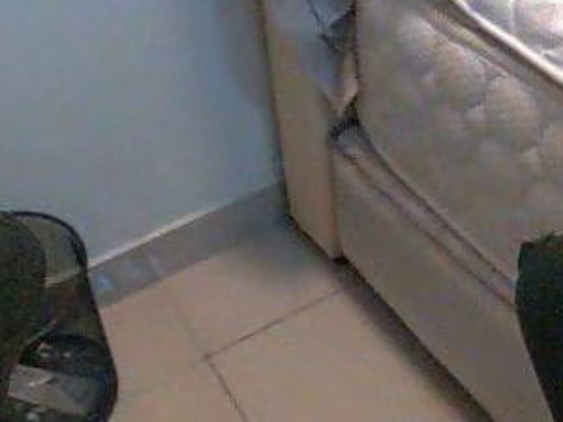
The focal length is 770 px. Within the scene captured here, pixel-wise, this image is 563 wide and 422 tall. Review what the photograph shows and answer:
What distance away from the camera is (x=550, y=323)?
9.5 centimetres

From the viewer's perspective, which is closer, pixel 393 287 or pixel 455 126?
pixel 455 126

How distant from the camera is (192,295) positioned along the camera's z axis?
3.754ft

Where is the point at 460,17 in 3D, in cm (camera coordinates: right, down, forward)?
(16.7, -18.1, 73.8)

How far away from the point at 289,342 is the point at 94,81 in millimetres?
436

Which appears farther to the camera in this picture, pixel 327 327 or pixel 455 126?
pixel 327 327

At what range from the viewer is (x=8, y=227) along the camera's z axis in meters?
0.091

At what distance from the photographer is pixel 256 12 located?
3.316 feet

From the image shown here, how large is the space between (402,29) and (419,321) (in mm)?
407

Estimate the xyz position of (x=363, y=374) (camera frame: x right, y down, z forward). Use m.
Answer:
(0.104, 0.213, 1.017)

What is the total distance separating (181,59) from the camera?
99.7 centimetres

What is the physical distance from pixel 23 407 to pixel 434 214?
0.577 m

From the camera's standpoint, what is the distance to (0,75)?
2.944ft

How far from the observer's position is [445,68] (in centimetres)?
77.5

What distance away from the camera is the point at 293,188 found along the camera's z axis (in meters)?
1.192

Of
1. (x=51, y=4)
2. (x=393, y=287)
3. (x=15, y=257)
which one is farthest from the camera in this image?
(x=393, y=287)

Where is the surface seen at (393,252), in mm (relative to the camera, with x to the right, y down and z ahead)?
(144, 55, 1028)

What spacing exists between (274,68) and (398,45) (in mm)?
259

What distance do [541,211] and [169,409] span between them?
1.788 ft

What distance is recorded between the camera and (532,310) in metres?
0.100

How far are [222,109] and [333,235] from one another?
0.821 ft

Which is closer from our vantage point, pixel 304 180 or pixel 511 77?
pixel 511 77

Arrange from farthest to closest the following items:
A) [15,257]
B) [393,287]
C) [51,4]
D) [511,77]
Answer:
[393,287], [51,4], [511,77], [15,257]
